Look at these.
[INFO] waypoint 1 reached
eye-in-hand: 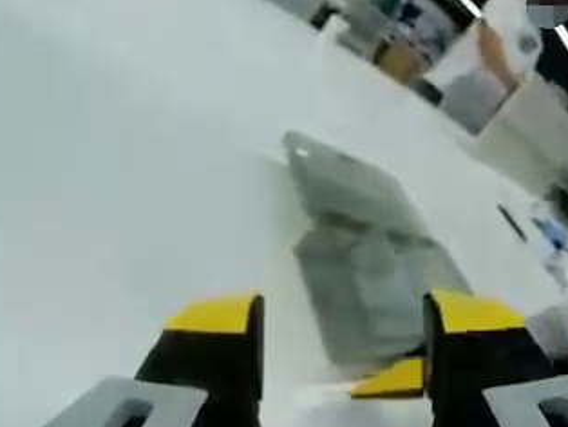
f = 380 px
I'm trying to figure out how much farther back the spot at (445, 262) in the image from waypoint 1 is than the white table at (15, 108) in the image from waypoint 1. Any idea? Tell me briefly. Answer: Roughly 13.8 centimetres farther from the camera.
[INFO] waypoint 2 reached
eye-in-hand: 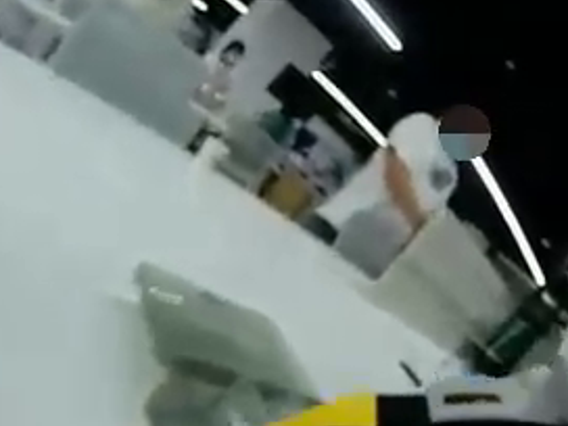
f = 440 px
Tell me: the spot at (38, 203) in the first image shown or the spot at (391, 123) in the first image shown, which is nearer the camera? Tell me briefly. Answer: the spot at (38, 203) in the first image shown
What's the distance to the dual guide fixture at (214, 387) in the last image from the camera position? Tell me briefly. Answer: 29.1 centimetres from the camera.
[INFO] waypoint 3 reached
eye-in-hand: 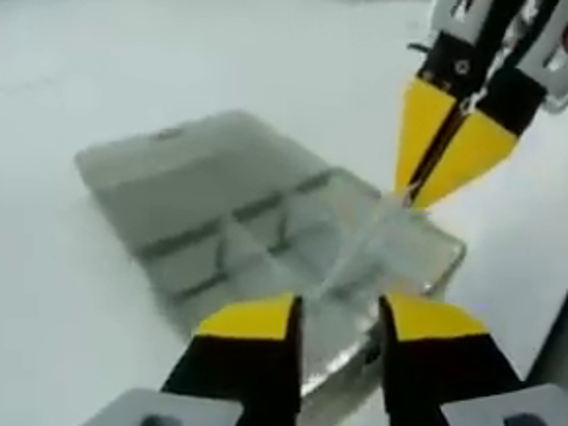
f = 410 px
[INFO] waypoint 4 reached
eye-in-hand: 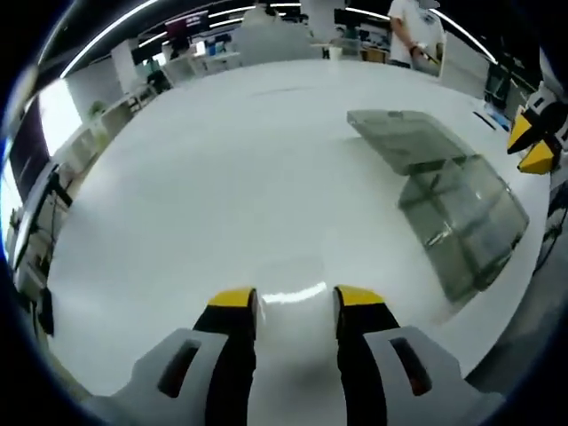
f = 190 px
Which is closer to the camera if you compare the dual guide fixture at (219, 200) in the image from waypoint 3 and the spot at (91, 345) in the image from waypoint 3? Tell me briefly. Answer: The spot at (91, 345) in the image from waypoint 3 is nearer the lens.
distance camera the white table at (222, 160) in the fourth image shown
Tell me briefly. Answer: 22.8 centimetres from the camera.
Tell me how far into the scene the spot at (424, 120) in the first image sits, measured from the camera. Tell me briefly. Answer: 112.3 centimetres, roughly.
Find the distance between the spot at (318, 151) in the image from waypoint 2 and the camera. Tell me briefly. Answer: Its depth is about 502.3 centimetres.
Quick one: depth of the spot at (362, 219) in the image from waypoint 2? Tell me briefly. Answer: 172.3 centimetres or so.
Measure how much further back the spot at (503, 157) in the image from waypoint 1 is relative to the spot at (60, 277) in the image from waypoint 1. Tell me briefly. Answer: My estimate is 107.5 centimetres.
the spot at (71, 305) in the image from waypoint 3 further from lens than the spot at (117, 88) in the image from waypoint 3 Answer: no
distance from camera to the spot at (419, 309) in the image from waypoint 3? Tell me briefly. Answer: That's 10.4 centimetres.
